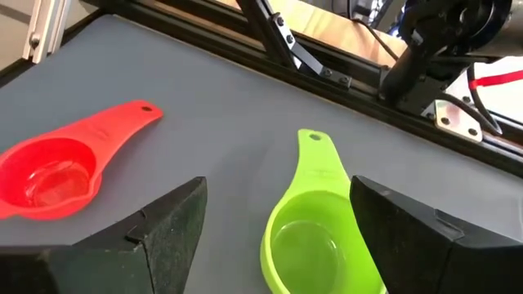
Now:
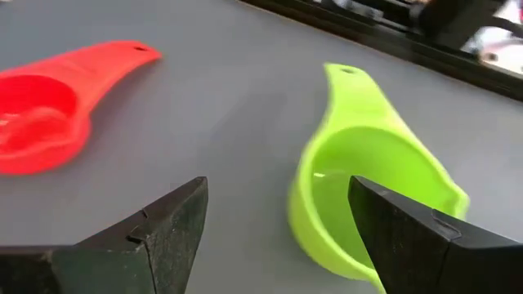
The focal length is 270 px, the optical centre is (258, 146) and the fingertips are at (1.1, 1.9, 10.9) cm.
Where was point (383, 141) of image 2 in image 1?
[336, 202]
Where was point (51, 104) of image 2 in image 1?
[76, 162]
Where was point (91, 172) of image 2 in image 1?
[102, 218]
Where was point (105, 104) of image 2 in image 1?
[115, 157]
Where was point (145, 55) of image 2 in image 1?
[150, 115]
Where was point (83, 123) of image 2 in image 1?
[98, 179]
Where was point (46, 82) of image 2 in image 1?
[73, 144]
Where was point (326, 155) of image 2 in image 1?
[288, 213]
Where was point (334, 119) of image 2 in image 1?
[296, 184]
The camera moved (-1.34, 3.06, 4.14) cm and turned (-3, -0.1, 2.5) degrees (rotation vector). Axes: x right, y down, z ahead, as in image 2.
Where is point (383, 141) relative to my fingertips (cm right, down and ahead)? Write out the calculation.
In image 1: (336, 202)
Lens distortion: small
Without the rotation = (336, 202) rotated by (3, 0.1, -2.5) degrees = (338, 184)
Disparity in x = 338 - 383 = -45 px
Pixels from centre = 338 - 258 = 80 px
Depth = (focal length × move right - pixels from centre × move ahead) / disparity = (270 × (-1.34) - 80 × 4.14) / (-45) = (-361.8 - 331.2) / (-45) = -693 / (-45) = 15.4 cm
Right of the camera = (x - centre x) × depth / focal length = (383 - 258) × 15.4 / 270 = 7.1 cm
Down from the camera = (y - centre y) × depth / focal length = (141 - 146) × 15.4 / 270 = -0.3 cm
Offset = (right, down, depth) - fingertips = (7.1, -0.3, 15.4) - (1.1, 1.9, 10.9) = (6.0, -2.2, 4.5) cm
Between the fingers? no
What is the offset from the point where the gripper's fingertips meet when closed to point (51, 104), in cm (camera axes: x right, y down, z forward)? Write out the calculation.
In image 1: (76, 162)
Lens distortion: small
Without the rotation = (76, 162) rotated by (3, 0.1, -2.5) degrees = (78, 156)
Disparity in y = 156 - 104 = 52 px
Pixels from centre = 156 - 146 = 10 px
Depth = (focal length × move down - pixels from centre × move ahead) / disparity = (270 × 3.06 - 10 × 4.14) / 52 = (826.2 - 41.4) / 52 = 784.8 / 52 = 15.1 cm
Right of the camera = (x - centre x) × depth / focal length = (51 - 258) × 15.1 / 270 = -11.6 cm
Down from the camera = (y - centre y) × depth / focal length = (104 - 146) × 15.1 / 270 = -2.3 cm
Offset = (right, down, depth) - fingertips = (-11.6, -2.3, 15.1) - (1.1, 1.9, 10.9) = (-12.7, -4.2, 4.2) cm
Between the fingers? no
